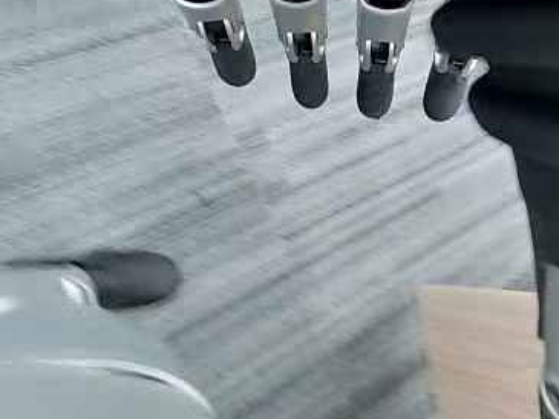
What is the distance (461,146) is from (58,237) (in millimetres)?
596

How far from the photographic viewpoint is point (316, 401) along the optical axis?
25.50 inches

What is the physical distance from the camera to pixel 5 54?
587 mm

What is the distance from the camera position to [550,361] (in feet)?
0.237

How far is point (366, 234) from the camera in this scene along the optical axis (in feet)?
2.283

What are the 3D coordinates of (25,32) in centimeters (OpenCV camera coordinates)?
(-28.3, -20.0, 59.5)

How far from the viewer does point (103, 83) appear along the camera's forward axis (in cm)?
61.3

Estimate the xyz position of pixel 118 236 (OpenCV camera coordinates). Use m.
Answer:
(-0.187, 0.032, 0.599)

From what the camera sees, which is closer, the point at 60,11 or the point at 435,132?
the point at 60,11

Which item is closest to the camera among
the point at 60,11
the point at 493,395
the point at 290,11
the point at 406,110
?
the point at 290,11

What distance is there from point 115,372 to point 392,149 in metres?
0.584

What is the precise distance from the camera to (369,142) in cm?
71.6

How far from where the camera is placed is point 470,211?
757mm

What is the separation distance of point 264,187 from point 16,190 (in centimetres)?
28.0

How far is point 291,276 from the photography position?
65.6 cm

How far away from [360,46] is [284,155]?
0.506m

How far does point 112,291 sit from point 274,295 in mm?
200

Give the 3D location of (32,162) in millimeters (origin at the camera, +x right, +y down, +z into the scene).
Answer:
(-272, -52, 582)

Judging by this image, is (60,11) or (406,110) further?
(406,110)

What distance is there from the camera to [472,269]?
745 mm

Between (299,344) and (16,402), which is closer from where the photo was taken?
(16,402)

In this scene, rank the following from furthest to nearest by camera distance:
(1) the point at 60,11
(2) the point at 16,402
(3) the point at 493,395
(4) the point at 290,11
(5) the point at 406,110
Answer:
(5) the point at 406,110 > (1) the point at 60,11 > (3) the point at 493,395 > (2) the point at 16,402 > (4) the point at 290,11

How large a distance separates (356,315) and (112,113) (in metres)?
0.413
